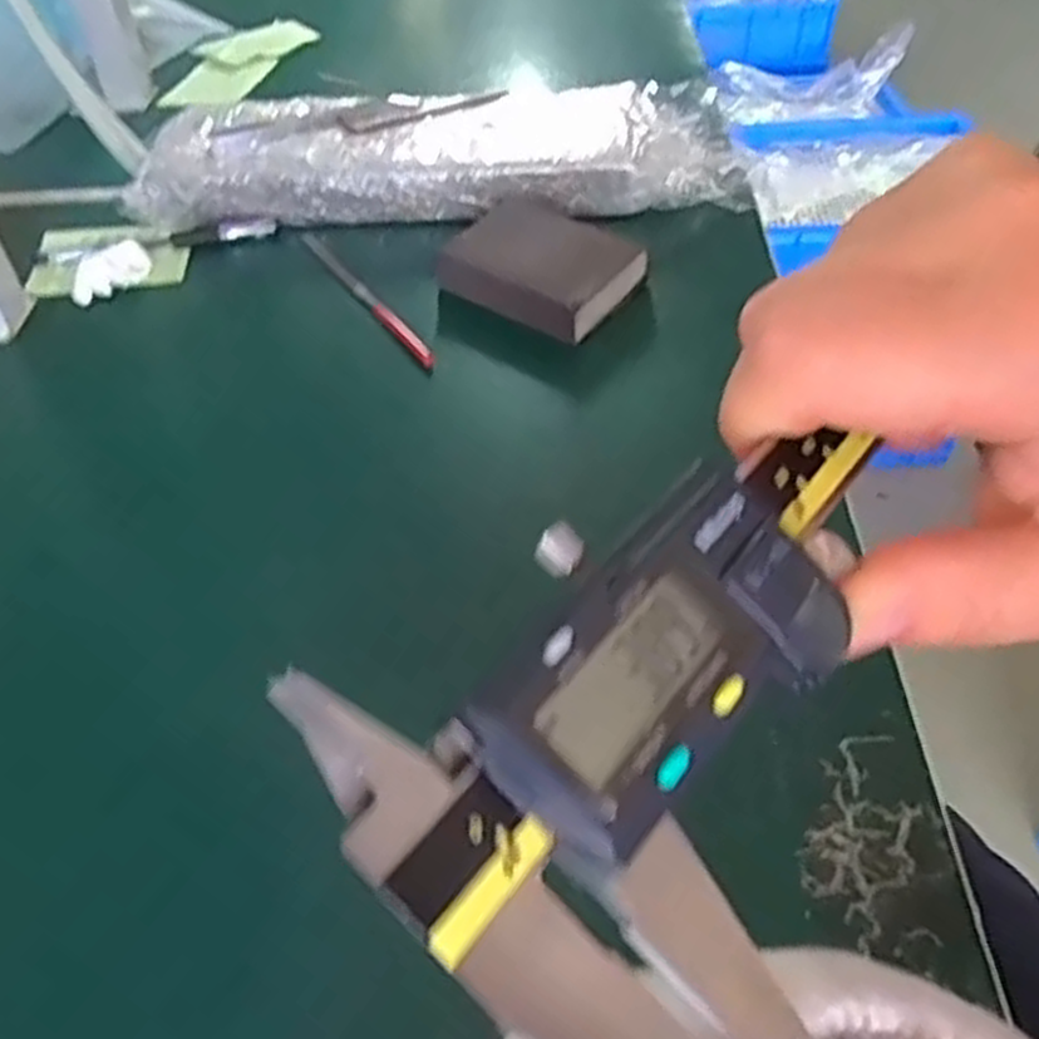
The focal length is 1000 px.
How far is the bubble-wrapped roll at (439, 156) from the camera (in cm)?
64.3
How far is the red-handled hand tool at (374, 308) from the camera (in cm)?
57.6
